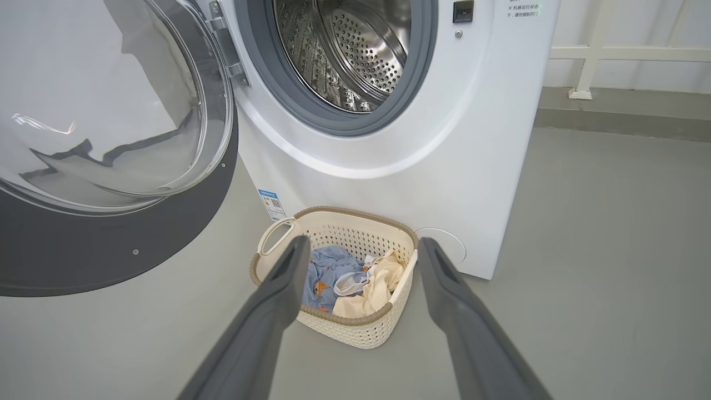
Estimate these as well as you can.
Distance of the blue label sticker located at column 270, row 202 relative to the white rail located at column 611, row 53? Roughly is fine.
1.13 metres
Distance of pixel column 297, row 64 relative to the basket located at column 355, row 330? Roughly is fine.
0.49 metres
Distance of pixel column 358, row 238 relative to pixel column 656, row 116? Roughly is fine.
0.98 metres
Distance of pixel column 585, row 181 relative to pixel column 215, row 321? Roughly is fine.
0.96 metres
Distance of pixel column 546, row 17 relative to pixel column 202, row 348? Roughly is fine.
0.72 metres
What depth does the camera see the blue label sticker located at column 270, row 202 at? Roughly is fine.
0.73 metres
